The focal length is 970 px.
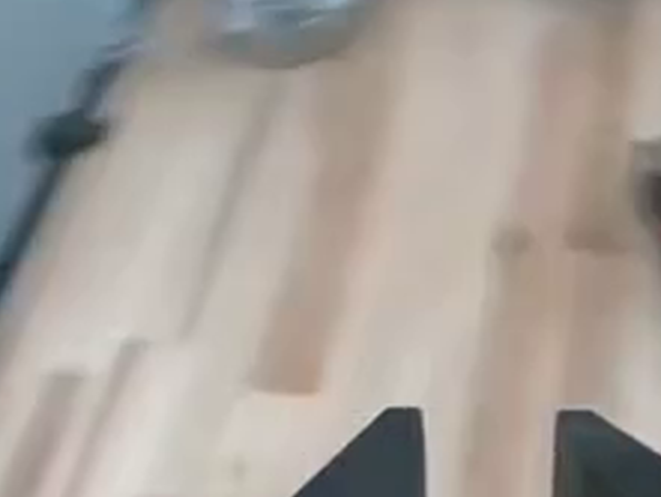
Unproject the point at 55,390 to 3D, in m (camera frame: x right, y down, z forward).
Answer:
(-0.168, 0.088, 0.606)

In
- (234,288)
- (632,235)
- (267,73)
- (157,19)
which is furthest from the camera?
(157,19)

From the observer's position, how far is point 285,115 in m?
0.707

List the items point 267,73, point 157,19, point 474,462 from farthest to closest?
point 157,19 > point 267,73 > point 474,462

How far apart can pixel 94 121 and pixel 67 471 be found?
28.1cm

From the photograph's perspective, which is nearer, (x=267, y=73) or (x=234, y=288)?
(x=234, y=288)

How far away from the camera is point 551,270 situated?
1.894 ft

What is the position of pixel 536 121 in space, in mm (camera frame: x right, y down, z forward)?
(141, -85, 650)

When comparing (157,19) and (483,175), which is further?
(157,19)

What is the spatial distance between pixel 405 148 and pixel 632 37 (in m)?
0.183

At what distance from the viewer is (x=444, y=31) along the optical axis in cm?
72.2

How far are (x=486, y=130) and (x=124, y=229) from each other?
25.6cm

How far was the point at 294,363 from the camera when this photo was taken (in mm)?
579

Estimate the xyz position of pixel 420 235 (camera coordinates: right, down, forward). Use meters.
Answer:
(0.058, -0.008, 0.615)

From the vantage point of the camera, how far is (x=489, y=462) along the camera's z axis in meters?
0.514

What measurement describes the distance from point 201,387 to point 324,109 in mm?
230

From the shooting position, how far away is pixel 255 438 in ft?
1.820

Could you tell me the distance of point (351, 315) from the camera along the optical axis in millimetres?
590

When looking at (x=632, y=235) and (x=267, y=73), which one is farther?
(x=267, y=73)

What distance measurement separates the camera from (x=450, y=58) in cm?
70.4

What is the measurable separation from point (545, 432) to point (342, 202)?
0.700 ft

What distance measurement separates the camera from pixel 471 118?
26.18 inches

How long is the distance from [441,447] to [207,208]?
244mm
